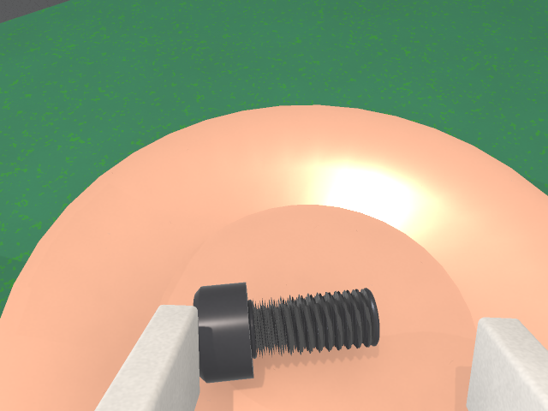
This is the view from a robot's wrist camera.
Between the bolt at (276, 325) and the spot at pixel (413, 73), the one that comes first in depth is the bolt at (276, 325).
The distance from the camera to the plate at (285, 238) is 15.9 centimetres.
The z-distance from the camera to the spot at pixel (54, 260) is 13.7 centimetres.
From the lens, the spot at pixel (91, 74) is about 22.8 centimetres away.
From where the picture was taken, the spot at pixel (190, 283) is about 14.8 centimetres away.
In the real scene, the bolt at (276, 325) and the plate at (285, 238) are separated by 4.5 centimetres, point to point.
Out of the spot at pixel (467, 211) and the spot at pixel (436, 61), the one further from the camera is the spot at pixel (436, 61).
